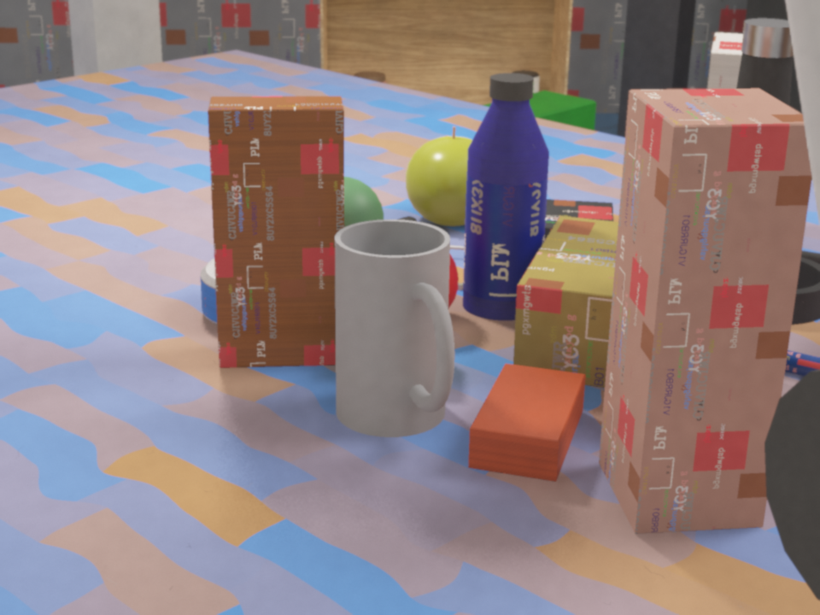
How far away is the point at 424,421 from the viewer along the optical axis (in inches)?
29.53

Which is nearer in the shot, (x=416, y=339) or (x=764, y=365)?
(x=764, y=365)

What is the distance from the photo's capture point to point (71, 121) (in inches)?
56.08

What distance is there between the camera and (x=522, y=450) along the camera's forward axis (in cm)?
70.0

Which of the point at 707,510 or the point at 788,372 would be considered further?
the point at 788,372

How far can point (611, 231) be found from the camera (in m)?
0.90

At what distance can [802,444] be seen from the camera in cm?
35.1

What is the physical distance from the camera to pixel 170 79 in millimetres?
1637

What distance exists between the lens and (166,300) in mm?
939

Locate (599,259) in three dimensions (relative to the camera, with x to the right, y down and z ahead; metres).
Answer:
(0.126, -0.032, 0.849)

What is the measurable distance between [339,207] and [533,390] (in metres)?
0.17

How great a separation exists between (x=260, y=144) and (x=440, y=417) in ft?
0.65

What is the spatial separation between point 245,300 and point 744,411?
33.1cm

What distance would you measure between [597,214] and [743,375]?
0.46m

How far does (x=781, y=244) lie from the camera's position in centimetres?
60.1

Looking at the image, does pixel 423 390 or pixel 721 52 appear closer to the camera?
pixel 423 390

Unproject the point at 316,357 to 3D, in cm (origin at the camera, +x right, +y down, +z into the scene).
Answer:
(-6.1, 3.3, 83.4)
